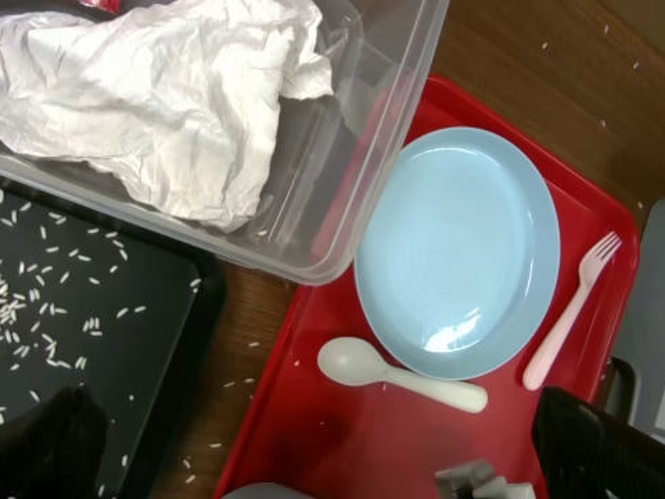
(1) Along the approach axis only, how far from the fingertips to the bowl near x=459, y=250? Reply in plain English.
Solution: 0.242 metres ahead.
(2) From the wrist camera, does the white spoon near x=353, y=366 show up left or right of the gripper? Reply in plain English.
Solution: Right, as far as I can tell.
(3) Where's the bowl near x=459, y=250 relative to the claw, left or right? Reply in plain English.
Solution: Confirmed: right.
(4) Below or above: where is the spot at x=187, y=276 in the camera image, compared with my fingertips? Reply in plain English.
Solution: In the camera image, the spot at x=187, y=276 is above the fingertips.
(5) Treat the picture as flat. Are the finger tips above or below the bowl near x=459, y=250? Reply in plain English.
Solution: The finger tips appear below the bowl near x=459, y=250 in the picture.
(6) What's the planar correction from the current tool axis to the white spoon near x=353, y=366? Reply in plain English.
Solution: Shift 0.023 metres to the right and 0.136 metres down.
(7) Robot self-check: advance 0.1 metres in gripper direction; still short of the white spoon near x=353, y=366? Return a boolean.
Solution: true
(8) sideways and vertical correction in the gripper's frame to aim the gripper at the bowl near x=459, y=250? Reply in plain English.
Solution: Aligning the claw with the bowl near x=459, y=250 in the gripper's frame takes 0.107 metres to the right and 0.080 metres down.
